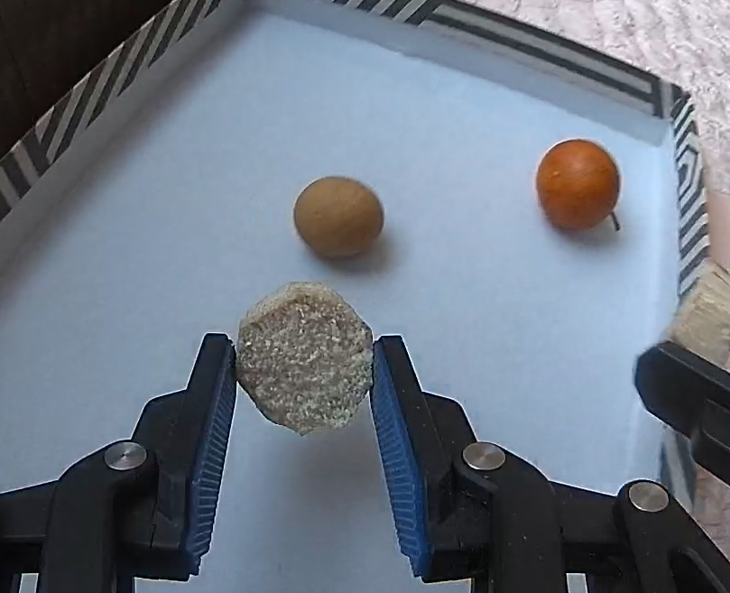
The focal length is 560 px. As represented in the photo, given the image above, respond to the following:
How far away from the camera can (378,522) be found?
14.4 cm

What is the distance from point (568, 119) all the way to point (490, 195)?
0.227 ft

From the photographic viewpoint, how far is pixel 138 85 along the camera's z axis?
0.645 ft

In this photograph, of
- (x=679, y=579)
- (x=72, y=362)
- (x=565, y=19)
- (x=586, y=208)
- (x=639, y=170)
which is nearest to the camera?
(x=679, y=579)

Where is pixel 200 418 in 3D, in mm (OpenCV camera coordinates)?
(-27, 21, 91)

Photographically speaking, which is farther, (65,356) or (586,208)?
(586,208)

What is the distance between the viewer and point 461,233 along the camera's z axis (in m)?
0.196

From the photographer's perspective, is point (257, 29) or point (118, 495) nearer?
point (118, 495)

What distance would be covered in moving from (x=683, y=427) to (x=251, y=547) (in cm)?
11.0

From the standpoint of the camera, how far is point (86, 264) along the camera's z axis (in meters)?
0.171

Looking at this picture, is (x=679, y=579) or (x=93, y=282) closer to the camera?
(x=679, y=579)

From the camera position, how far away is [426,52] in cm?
24.1

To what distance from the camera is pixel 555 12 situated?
0.294 metres

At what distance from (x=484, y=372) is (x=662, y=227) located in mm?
106

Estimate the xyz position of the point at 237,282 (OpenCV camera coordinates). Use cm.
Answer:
(-4.1, -0.4, 17.6)

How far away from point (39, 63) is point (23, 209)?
0.197m

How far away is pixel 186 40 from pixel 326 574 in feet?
0.699

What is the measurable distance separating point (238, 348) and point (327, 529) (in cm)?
6.0

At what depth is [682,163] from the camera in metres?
0.200

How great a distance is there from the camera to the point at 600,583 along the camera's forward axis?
7.2cm

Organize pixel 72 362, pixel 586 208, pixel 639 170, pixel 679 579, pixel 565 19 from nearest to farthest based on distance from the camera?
pixel 679 579, pixel 72 362, pixel 586 208, pixel 639 170, pixel 565 19

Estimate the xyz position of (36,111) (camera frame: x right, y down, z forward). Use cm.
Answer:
(-21.6, -11.8, 30.6)

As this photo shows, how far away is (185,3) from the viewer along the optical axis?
201mm
